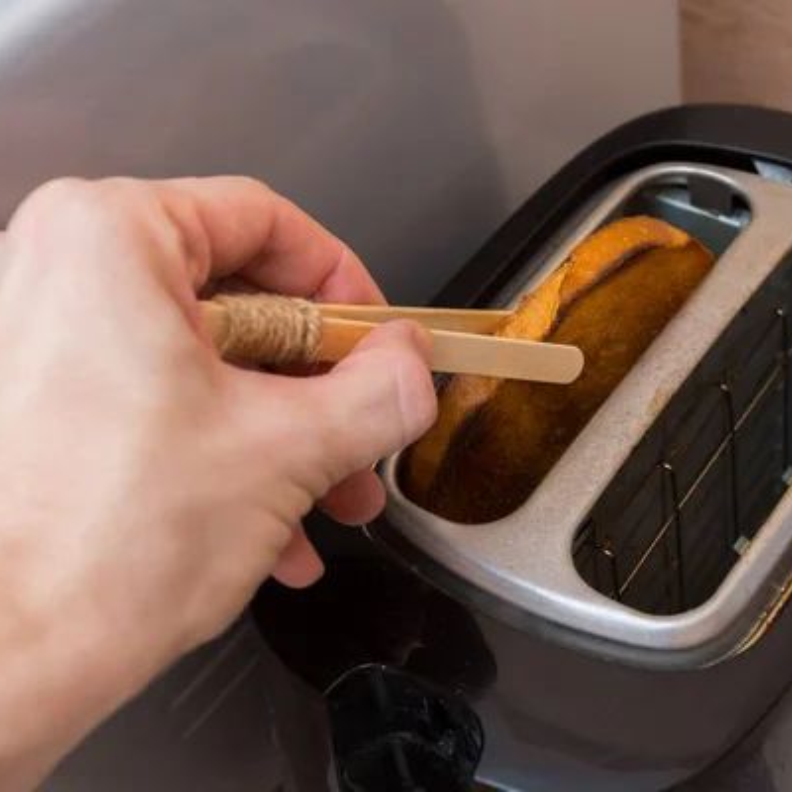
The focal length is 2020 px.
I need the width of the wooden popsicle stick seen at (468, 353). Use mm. Roughly 9 mm.
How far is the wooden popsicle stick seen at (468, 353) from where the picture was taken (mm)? Depth: 500 mm.
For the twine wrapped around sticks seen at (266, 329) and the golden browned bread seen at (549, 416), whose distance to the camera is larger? It would be the golden browned bread.
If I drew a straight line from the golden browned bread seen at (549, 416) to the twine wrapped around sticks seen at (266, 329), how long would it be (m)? Estimated: 0.113 m.
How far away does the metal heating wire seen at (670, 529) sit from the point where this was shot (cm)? The camera is 58.4 cm from the metal heating wire seen at (670, 529).
